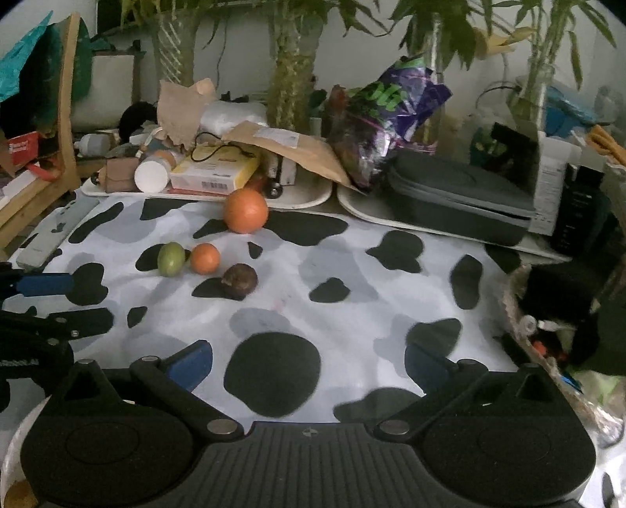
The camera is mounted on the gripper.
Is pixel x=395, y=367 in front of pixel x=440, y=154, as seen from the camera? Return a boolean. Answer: True
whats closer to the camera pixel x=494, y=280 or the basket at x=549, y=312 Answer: The basket at x=549, y=312.
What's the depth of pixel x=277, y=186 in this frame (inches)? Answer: 15.5 in.
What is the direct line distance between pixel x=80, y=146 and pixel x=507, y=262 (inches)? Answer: 43.4 in.
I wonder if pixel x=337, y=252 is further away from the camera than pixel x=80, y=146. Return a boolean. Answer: False
